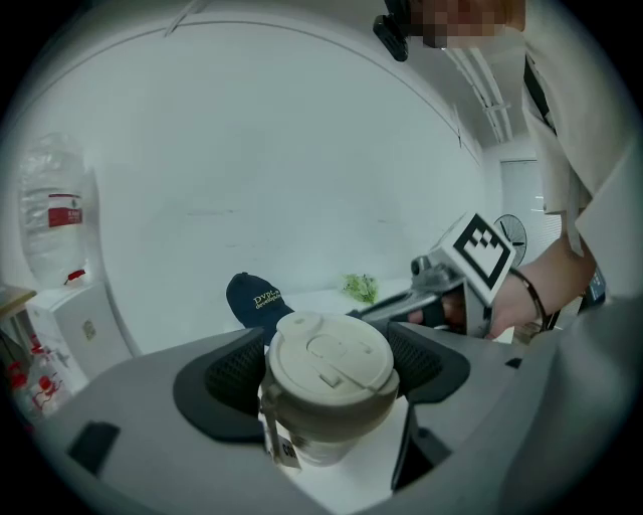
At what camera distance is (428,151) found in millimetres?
819

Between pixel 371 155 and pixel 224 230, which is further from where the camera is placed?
pixel 371 155

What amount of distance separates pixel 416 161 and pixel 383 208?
459mm

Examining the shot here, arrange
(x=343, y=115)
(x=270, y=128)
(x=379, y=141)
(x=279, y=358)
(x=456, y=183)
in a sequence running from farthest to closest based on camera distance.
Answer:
(x=456, y=183) > (x=379, y=141) > (x=343, y=115) > (x=270, y=128) > (x=279, y=358)

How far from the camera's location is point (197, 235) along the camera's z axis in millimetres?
424

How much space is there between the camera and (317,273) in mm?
626

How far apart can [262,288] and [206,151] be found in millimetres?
503

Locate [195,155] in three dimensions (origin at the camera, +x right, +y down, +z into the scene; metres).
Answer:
(-0.434, -0.337, 0.368)

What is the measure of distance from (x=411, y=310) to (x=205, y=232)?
1.915ft

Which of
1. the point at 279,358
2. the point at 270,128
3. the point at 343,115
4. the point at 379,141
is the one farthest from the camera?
the point at 379,141

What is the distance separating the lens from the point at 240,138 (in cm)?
41.9

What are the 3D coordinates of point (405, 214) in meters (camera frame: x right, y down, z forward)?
(0.467, -0.226, 0.787)

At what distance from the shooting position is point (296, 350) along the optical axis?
0.076 meters

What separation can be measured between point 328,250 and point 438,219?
0.914m

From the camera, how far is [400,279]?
2.633ft

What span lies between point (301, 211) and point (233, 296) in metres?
0.372

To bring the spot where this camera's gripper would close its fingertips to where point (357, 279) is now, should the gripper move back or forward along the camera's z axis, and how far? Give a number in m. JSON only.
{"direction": "forward", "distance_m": 0.469}

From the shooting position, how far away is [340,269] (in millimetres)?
665

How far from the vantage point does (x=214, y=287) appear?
0.470 metres

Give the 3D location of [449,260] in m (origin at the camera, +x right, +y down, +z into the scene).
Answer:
(0.105, 0.005, 0.105)

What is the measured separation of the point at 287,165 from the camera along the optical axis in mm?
507

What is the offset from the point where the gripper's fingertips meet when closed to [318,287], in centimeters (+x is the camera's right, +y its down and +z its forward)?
(-2.6, 8.6, 52.6)

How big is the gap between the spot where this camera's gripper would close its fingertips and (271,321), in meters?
0.267

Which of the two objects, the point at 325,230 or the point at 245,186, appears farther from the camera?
the point at 325,230

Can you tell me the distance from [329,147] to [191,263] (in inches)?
27.06

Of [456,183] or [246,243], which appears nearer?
[246,243]

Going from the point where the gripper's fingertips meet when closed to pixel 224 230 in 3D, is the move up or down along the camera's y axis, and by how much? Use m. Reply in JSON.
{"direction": "up", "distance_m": 0.134}
